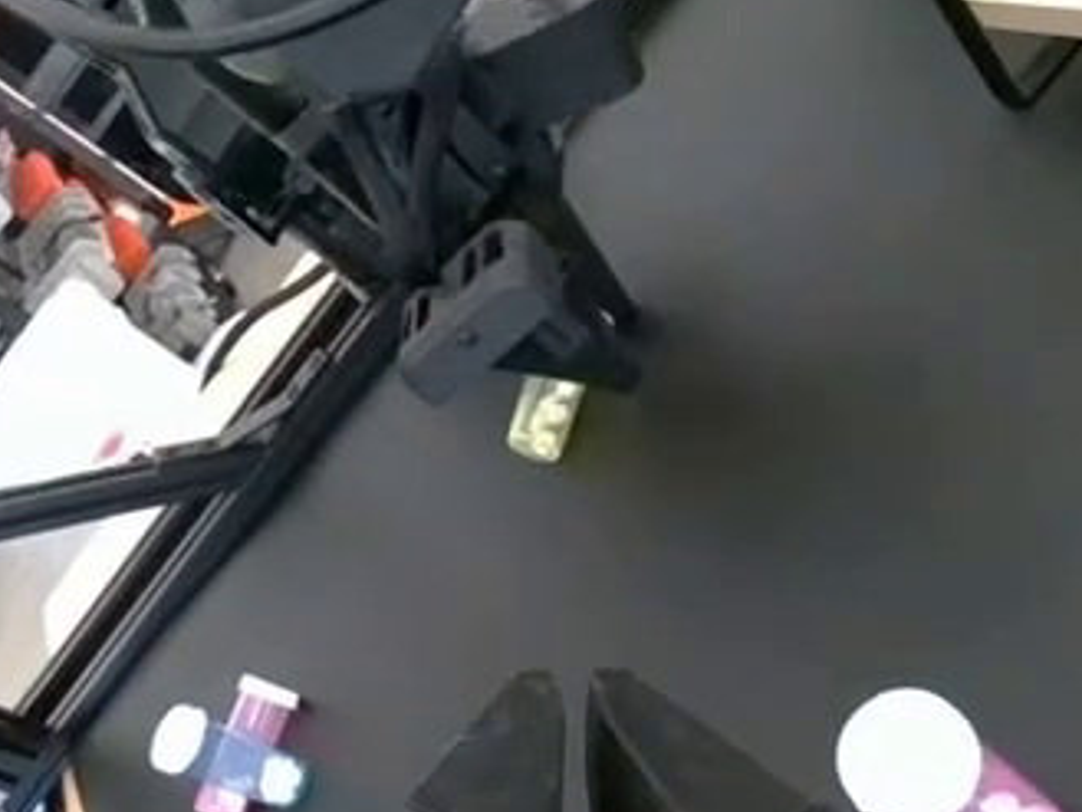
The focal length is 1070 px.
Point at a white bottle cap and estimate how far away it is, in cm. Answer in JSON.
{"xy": [906, 741], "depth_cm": 20.6}
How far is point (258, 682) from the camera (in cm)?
47.1
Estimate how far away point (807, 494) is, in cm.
32.7
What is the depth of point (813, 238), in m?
0.376
